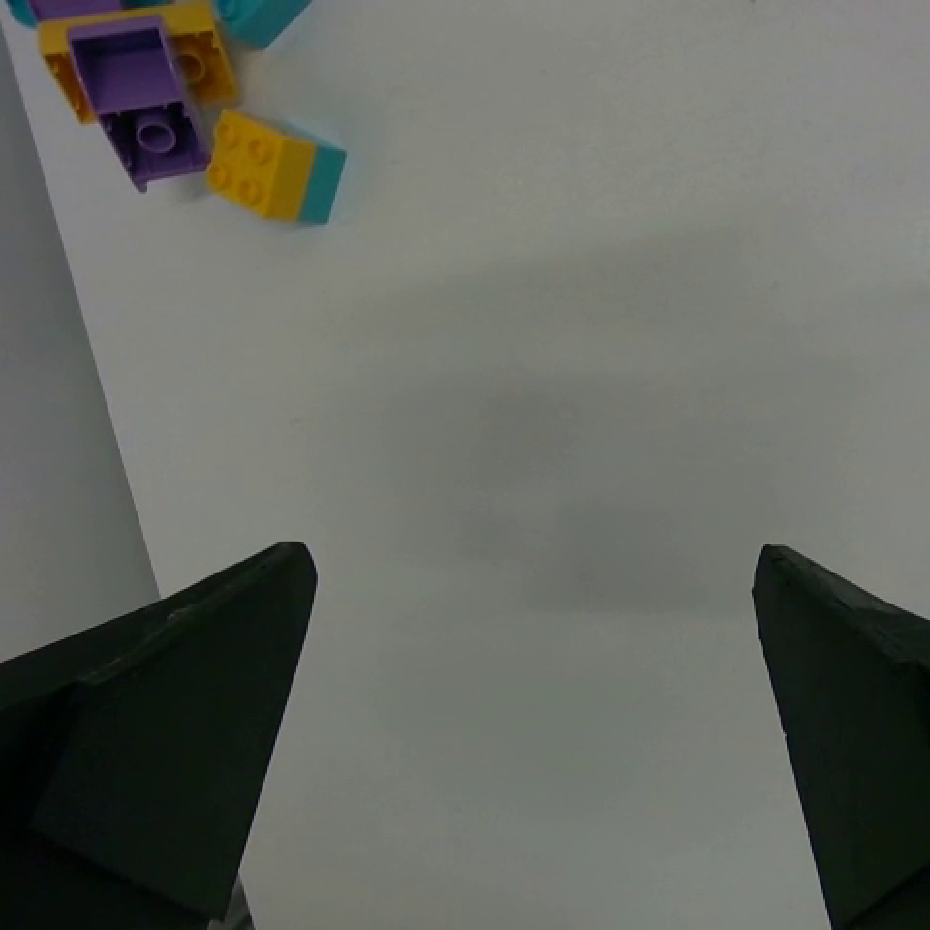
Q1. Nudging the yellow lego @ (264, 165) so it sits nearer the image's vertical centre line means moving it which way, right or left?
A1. right

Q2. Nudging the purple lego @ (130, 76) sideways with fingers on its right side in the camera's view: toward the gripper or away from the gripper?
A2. away from the gripper

